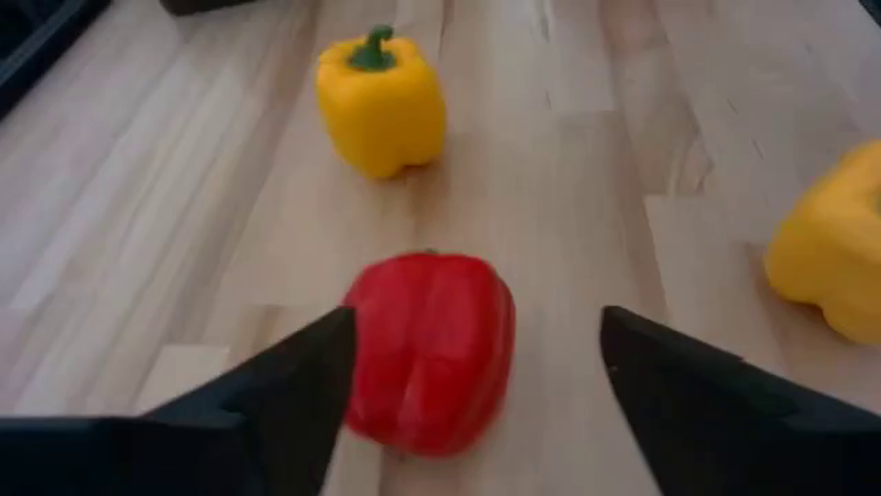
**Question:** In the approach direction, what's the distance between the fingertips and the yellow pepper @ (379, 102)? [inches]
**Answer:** 6.2in in the pointing direction.

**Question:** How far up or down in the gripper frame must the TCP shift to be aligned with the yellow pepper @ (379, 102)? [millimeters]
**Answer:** Go 49mm up.

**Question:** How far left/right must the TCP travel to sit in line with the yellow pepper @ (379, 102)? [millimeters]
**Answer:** Approximately 46mm to the left.

